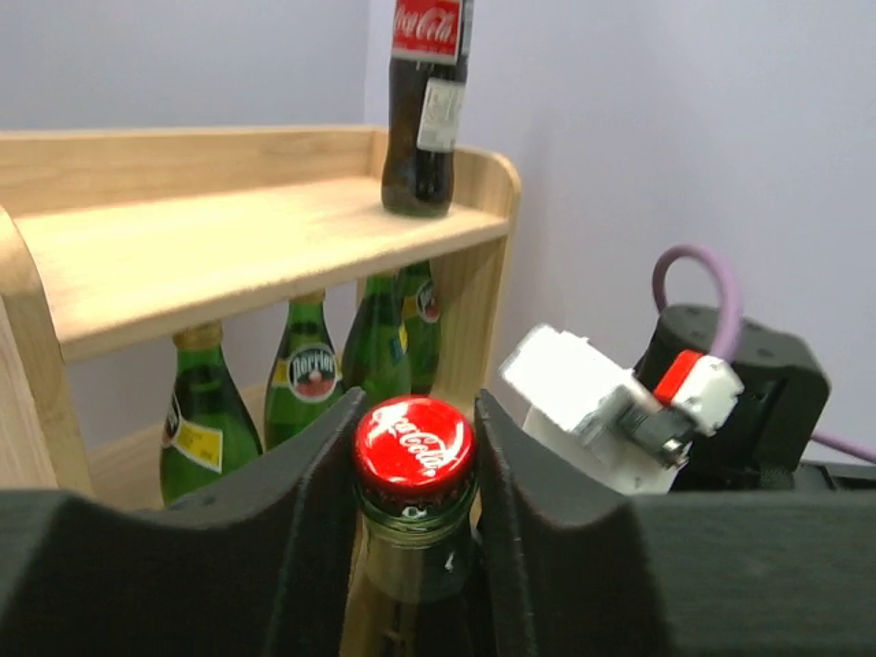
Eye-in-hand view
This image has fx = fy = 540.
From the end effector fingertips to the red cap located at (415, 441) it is 26 mm.
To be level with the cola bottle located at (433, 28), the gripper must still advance 349 mm.
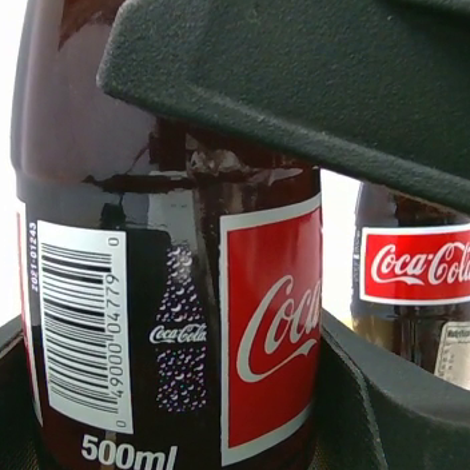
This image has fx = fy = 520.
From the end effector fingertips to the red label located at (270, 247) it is 68 mm.
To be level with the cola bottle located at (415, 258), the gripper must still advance 61 mm.
